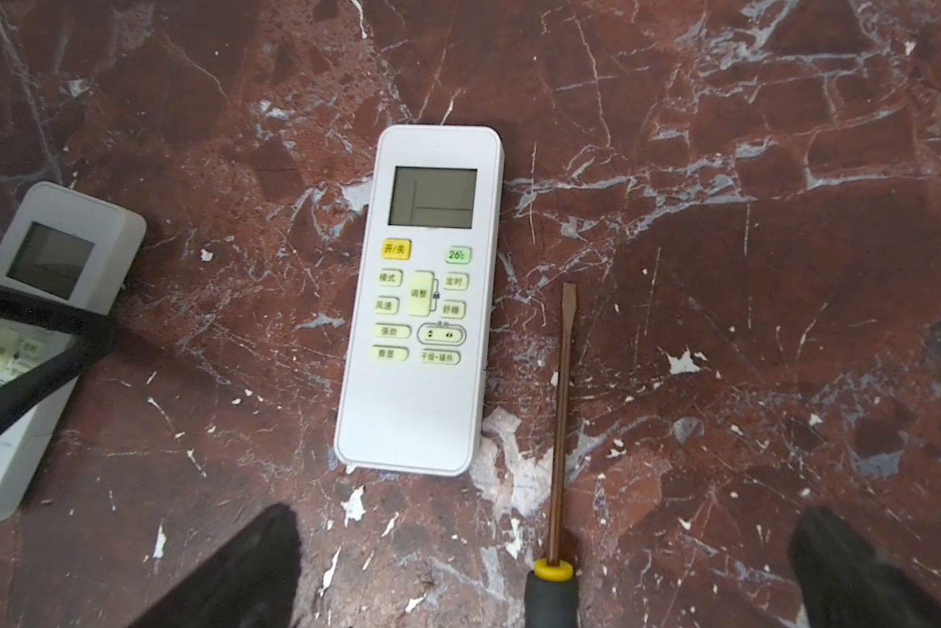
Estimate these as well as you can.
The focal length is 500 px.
Prompt: Before grasping the white remote control located at 419,338, should you move the gripper right?
Response: Nope

Prompt: If the end effector travels 20 cm straight along where it's pointed, does it stop short of the white remote control located at 419,338?
Response: Nope

